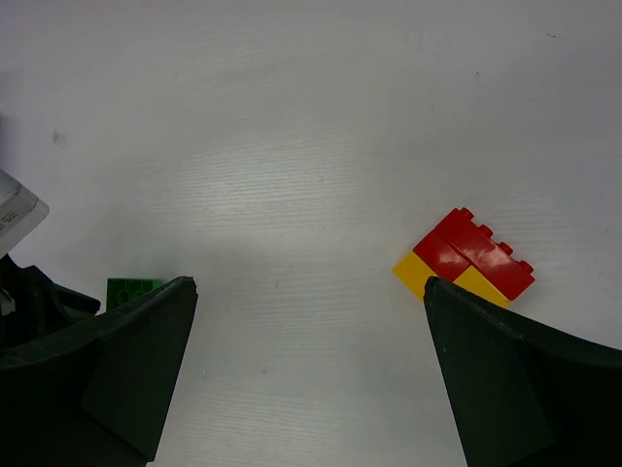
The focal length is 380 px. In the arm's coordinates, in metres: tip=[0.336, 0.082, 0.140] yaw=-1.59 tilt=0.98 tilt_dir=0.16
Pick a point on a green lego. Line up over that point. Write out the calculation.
Green lego: pixel (121, 291)
Spot straight below the gripper: (361, 277)
Error right in the picture: about -0.197 m
Error up in the picture: about -0.010 m
Picture right, in the arm's axes = (cos(yaw), sin(yaw)) = (cos(-1.59), sin(-1.59)) = (-0.019, -1.000)
Picture up, in the arm's axes = (-sin(yaw), cos(yaw)) = (1.000, -0.019)
Move = error right * picture right + error up * picture up = -0.197 * (-0.019, -1.000) + (-0.010) * (1.000, -0.019) = (-0.006, 0.197) m
Target = tip + move = (0.336, 0.082) + (-0.006, 0.197) = (0.330, 0.279) m
Distance to move = sqrt((-0.006)^2 + 0.197^2) = 0.197 m
Lined up to begin with (within 0.02 m)? 0.197 >= 0.02, so no
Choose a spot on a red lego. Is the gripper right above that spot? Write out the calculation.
Red lego: pixel (508, 274)
Spot straight below the gripper: (361, 277)
Error right in the picture: about 0.093 m
Error up in the picture: about 0.002 m
Picture right, in the arm's axes = (cos(yaw), sin(yaw)) = (cos(-1.59), sin(-1.59)) = (-0.019, -1.000)
Picture up, in the arm's axes = (-sin(yaw), cos(yaw)) = (1.000, -0.019)
Move = error right * picture right + error up * picture up = 0.093 * (-0.019, -1.000) + 0.002 * (1.000, -0.019) = (0.000, -0.093) m
Target = tip + move = (0.336, 0.082) + (0.000, -0.093) = (0.336, -0.011) m
Distance to move = sqrt(0.000^2 + (-0.093)^2) = 0.093 m
Lined up (within 0.02 m)? 0.093 >= 0.02, so no
